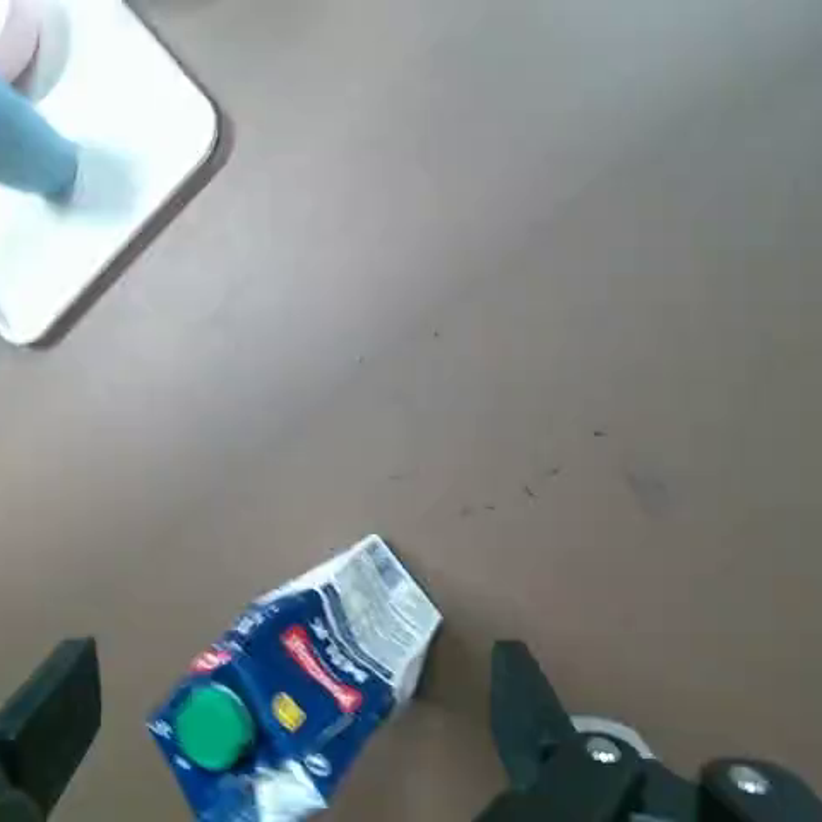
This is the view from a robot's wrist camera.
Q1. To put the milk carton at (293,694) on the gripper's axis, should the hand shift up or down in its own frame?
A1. You'd move down.

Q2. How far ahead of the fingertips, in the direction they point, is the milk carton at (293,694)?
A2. 12 cm from the fingertips.

